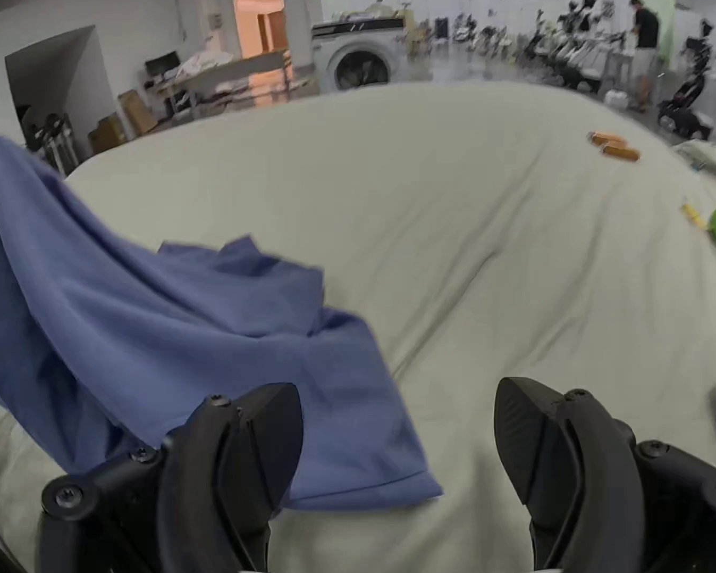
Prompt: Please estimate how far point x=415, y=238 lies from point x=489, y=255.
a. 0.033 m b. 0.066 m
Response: b

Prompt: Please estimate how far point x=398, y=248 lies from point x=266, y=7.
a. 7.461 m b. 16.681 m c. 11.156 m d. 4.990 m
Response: a

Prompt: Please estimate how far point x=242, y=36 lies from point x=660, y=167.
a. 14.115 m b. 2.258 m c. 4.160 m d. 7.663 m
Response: d

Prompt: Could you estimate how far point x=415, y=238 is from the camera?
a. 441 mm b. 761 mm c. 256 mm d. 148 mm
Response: c

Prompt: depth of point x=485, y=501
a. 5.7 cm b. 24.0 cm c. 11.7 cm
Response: c

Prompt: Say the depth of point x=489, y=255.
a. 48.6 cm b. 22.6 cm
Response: b

